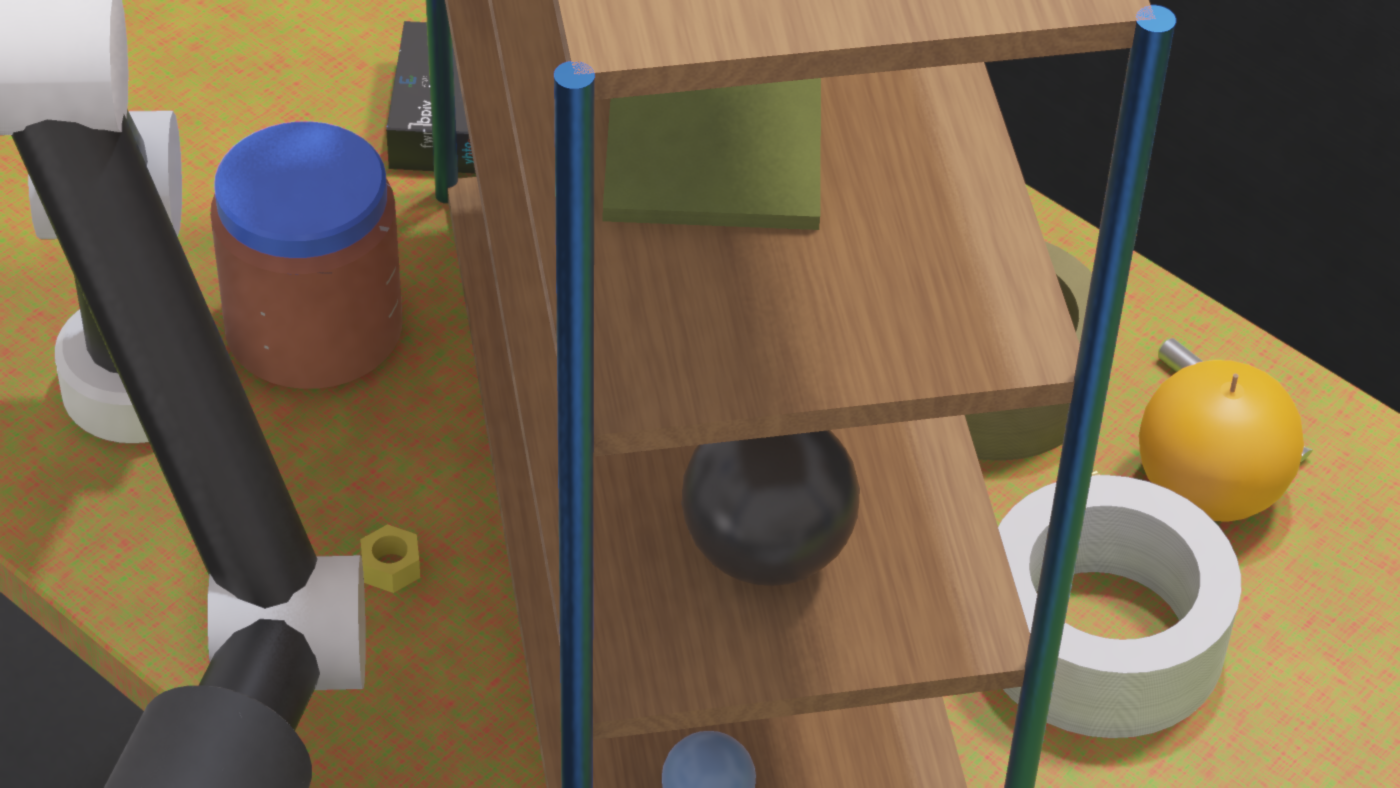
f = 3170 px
The image puts the ball at column 771, row 505 at a depth of 1.18 m.
Weighing pixel column 1103, row 261 against the nut at column 387, row 545 for camera distance, the nearer is pixel column 1103, row 261.
The distance of the nut at column 387, row 545 from the jar at column 307, row 255 is about 0.14 m.
The camera is separated from pixel column 955, row 199 by 1.14 m.
In this image, the depth of the jar at column 307, row 255 is roughly 1.46 m.
